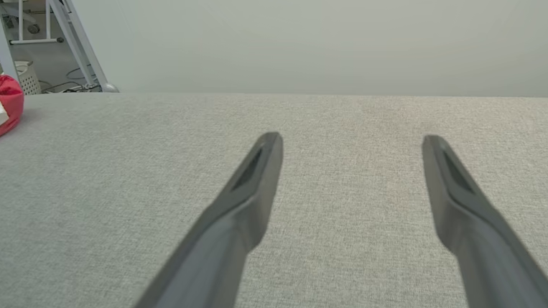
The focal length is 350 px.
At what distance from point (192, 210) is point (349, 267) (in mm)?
143

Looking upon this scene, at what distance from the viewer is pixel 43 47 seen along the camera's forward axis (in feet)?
7.29

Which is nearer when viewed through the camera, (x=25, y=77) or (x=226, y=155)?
(x=226, y=155)

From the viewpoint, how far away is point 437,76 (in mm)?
587

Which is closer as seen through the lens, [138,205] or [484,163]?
[484,163]

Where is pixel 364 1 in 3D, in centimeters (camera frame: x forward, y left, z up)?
(55.8, -15.2, 26.0)

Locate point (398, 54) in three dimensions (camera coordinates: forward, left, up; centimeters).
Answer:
(59.1, -22.2, 17.7)

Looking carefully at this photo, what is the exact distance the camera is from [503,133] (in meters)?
0.33

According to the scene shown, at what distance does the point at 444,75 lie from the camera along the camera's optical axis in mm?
580

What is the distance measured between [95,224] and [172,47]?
21.32 inches

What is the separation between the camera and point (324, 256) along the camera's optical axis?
258 mm

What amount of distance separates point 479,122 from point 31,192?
18.24 inches

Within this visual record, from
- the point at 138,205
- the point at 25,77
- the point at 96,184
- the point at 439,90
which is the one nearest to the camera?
the point at 138,205

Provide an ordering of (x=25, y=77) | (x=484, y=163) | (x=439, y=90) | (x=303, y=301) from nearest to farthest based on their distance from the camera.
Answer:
1. (x=303, y=301)
2. (x=484, y=163)
3. (x=439, y=90)
4. (x=25, y=77)

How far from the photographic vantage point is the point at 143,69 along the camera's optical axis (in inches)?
33.69

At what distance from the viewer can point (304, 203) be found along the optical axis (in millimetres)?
300

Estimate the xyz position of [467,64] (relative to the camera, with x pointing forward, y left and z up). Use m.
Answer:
(0.553, -0.336, 0.153)

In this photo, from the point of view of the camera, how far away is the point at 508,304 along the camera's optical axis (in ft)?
0.19

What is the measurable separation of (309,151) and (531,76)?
44.9cm

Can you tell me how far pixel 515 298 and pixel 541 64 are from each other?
624 mm

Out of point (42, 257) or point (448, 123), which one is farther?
point (448, 123)

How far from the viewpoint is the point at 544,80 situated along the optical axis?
0.51 metres

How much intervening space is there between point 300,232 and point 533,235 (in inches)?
6.80
